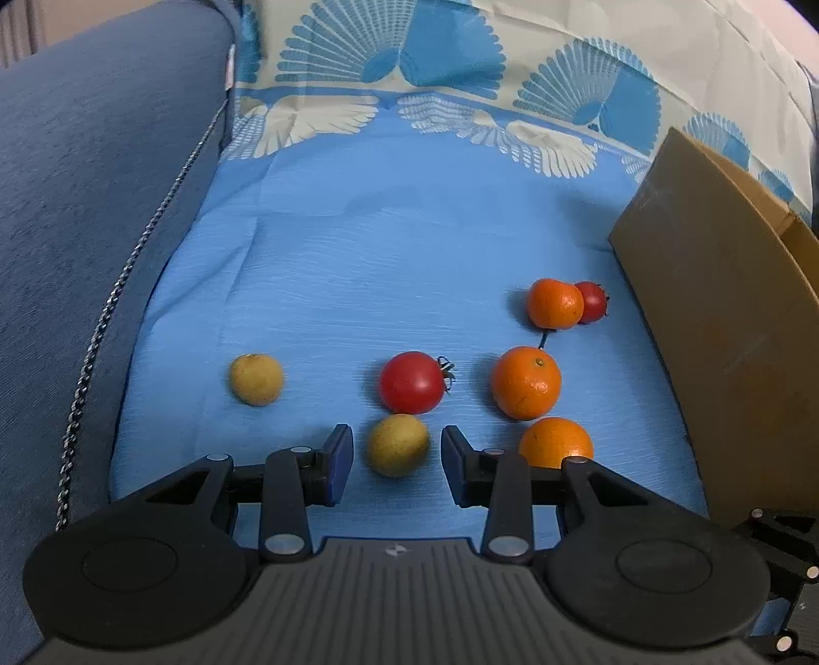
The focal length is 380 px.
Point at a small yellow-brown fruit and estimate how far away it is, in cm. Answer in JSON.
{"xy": [399, 439], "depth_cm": 16.0}
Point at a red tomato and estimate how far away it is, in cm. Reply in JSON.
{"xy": [413, 379], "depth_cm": 17.7}
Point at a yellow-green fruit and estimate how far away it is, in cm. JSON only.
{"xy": [257, 375], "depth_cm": 16.7}
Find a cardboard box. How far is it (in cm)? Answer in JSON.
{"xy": [720, 266], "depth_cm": 18.6}
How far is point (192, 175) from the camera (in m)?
0.252
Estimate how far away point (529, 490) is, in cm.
7.9
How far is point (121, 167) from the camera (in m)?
0.151
